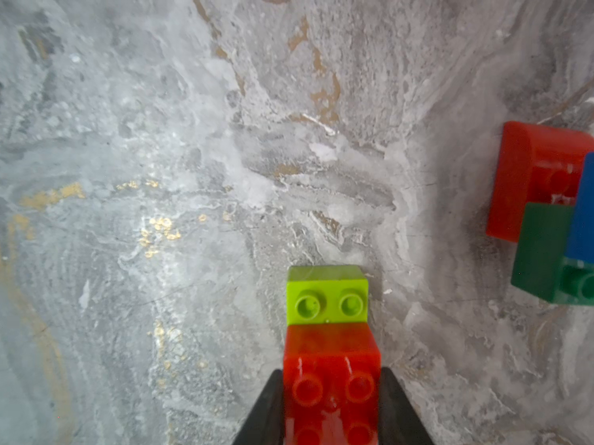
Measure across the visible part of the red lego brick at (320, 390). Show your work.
Physical span: about 2.9 cm
Edge pixels: (284, 392), (377, 389)
Apparent span = sqrt((377 - 284)^2 + (392 - 389)^2) = 93 px
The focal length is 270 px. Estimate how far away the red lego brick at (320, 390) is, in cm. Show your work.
Depth = focal length * physical span / apparent span = 270 * 2.9 / 93 = 8.4 cm
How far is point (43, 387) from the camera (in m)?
0.115
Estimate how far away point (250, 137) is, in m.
0.109
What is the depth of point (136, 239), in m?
0.110
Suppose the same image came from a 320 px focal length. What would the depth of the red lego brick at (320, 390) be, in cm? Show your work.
Depth = focal length * physical span / apparent span = 320 * 2.9 / 93 = 10.0 cm
